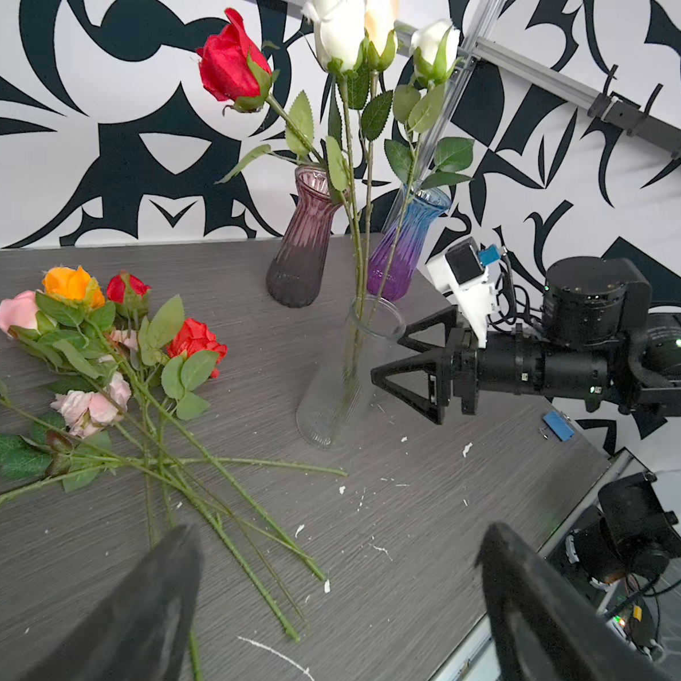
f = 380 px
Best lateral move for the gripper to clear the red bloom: right.
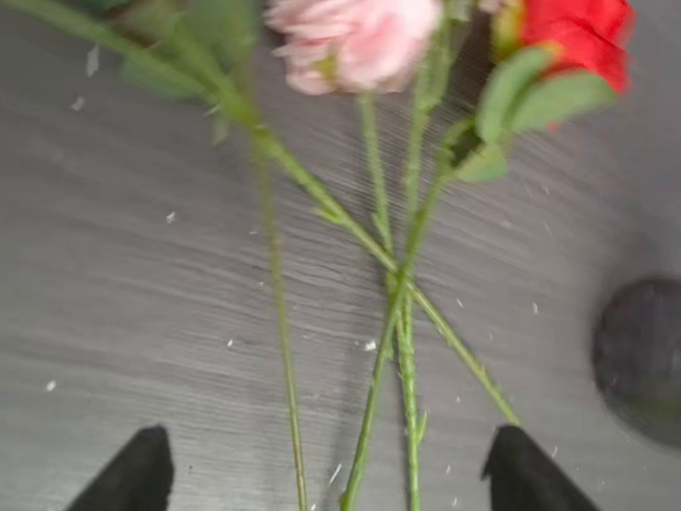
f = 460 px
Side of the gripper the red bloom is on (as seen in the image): right
